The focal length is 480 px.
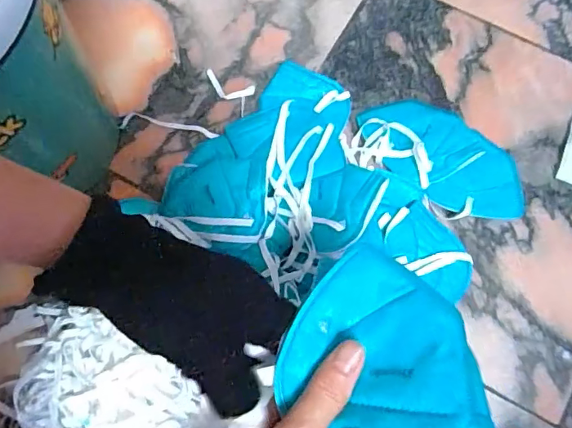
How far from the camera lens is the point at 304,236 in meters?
0.489

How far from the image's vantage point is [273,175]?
519 millimetres

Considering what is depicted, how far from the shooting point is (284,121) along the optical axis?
555 mm

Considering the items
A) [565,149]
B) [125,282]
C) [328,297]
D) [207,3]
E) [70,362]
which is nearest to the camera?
[125,282]

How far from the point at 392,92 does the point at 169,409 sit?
430 millimetres

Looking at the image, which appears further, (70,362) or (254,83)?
(254,83)

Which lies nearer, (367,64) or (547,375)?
(547,375)

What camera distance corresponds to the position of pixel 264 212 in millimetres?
499

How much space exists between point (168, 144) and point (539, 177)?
433 mm

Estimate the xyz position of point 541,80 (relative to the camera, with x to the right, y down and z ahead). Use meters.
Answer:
(0.313, -0.164, 0.591)

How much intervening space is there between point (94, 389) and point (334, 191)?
28.9 centimetres

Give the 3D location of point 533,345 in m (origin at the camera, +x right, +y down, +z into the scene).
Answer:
(0.260, 0.139, 0.507)

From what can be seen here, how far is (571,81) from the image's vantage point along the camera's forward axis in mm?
591

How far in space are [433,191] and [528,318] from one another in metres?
0.168

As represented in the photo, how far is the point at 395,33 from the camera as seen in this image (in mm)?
613

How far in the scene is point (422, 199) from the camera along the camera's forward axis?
0.529m

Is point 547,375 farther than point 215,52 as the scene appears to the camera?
No

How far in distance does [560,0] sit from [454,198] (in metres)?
0.317

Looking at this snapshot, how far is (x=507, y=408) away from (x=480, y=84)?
1.216 ft

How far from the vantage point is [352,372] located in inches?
10.31

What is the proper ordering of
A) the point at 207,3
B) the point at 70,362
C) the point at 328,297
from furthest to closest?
1. the point at 207,3
2. the point at 70,362
3. the point at 328,297

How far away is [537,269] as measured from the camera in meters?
0.529

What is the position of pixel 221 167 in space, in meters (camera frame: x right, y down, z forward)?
(-0.069, -0.050, 0.521)
